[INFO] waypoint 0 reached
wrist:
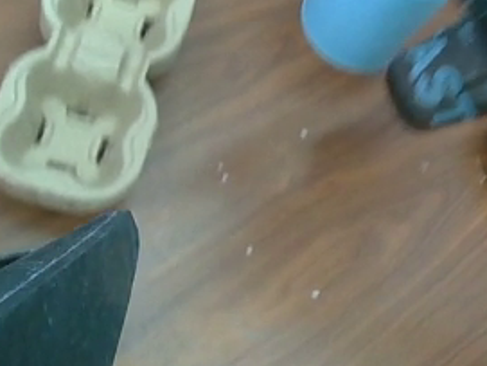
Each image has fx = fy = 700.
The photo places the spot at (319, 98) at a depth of 641 millimeters.
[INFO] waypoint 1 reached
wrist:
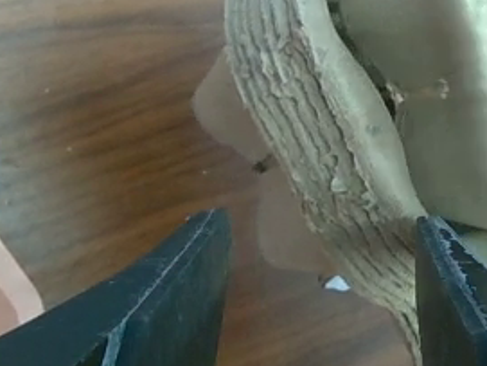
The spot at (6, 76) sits 247 millimeters from the camera.
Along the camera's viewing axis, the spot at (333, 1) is 159 millimeters out.
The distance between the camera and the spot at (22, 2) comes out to 251 millimeters.
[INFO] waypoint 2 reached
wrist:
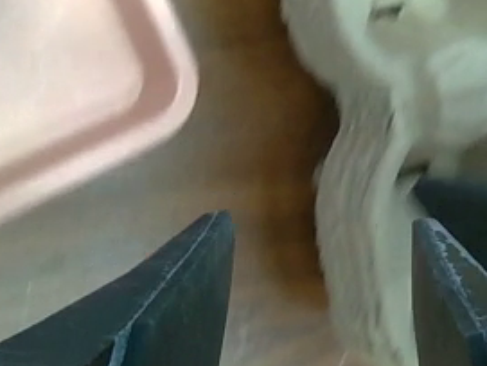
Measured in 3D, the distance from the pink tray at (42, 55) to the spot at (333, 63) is 93 millimeters.
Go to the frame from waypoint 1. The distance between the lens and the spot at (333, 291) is 313 millimeters.
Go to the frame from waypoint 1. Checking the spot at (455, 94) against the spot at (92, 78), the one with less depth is the spot at (455, 94).
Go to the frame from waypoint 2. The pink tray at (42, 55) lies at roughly 231 millimeters from the camera.
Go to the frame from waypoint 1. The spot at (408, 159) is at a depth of 155 millimeters.
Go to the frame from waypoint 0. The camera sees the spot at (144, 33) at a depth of 580 millimeters.
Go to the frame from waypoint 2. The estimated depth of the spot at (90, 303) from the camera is 102 millimeters.
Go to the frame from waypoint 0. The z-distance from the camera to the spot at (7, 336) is 101 millimeters.
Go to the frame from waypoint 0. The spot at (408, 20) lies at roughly 576 millimeters from the camera.
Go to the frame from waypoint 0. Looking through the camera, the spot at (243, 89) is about 624 millimeters away.
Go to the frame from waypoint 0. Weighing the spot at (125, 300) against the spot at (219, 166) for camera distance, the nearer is the spot at (125, 300).
